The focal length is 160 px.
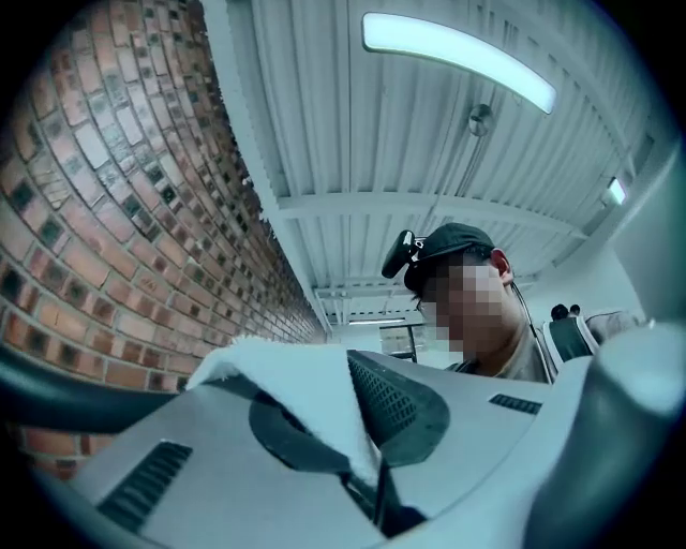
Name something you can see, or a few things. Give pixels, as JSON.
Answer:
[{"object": "cloth", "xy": [304, 391]}, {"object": "rail", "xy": [64, 397]}]

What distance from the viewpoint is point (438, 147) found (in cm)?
98.4

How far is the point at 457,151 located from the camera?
983mm

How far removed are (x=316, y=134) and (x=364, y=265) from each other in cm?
176.7

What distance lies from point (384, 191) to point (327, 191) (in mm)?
527

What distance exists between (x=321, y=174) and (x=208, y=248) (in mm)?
1091

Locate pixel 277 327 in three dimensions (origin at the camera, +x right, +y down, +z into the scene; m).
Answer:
(-0.502, 0.418, 1.137)

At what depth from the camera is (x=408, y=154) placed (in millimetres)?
1076

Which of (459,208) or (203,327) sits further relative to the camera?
(459,208)

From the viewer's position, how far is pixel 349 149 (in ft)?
3.495

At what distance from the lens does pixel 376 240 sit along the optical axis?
1946 mm

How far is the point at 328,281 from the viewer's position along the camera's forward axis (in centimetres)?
276.1

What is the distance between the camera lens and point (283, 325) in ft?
4.164

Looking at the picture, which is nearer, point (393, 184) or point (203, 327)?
point (203, 327)

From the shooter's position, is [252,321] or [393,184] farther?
[393,184]

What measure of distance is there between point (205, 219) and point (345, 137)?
1.081 metres

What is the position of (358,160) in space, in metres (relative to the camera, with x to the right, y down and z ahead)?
(0.122, -0.904, 1.142)

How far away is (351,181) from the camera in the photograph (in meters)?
1.301
